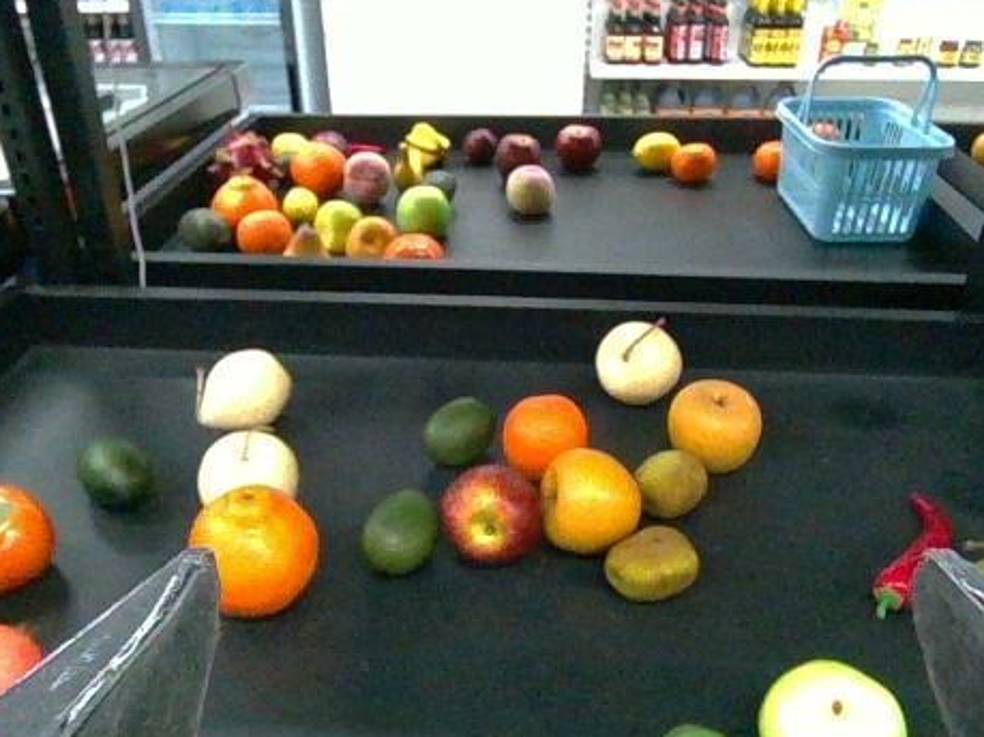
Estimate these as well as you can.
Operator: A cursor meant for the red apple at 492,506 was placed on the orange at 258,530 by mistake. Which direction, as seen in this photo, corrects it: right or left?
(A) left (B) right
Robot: B
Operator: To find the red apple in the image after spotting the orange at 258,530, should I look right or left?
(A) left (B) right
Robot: B
